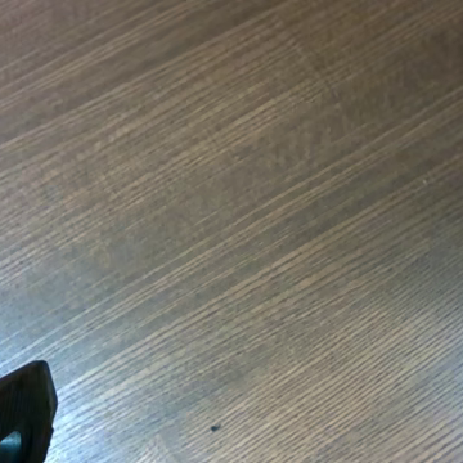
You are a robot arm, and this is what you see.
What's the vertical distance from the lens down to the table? 215mm
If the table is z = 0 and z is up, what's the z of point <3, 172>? 0mm
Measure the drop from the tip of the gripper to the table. 117mm
